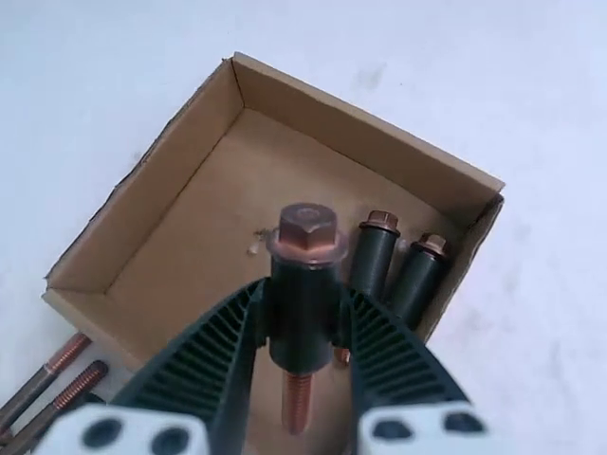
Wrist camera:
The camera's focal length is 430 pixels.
Q1. Which is nearer to the camera, would you say: the brown cardboard box at (148, 198) or the sleeved bolt at (304, 276)? Reply in plain English.
A1. The closer one is the sleeved bolt.

Q2. Which is nearer to the camera, would you say: the surface at (578, 214) or the surface at (482, 78)? Reply in plain English.
A2. The closer one is the surface at (578, 214).

Q3. Which is nearer to the camera, would you say: the surface at (458, 303) or the surface at (479, 424)? Reply in plain English.
A3. The closer one is the surface at (479, 424).

Q4. I want to know how far the surface at (421, 237) is from the camera. Give it in cm. No need to be exact. Reply in plain English.
A4. About 22 cm from the camera.

Q5. Depth estimate for the surface at (549, 344), please. Give it in cm. No need to be exact. Reply in plain English.
A5. 21 cm or so.

Q6. Estimate the camera's range to the surface at (530, 220). Give it in cm. No need to be exact. Reply in plain English.
A6. Close to 23 cm.

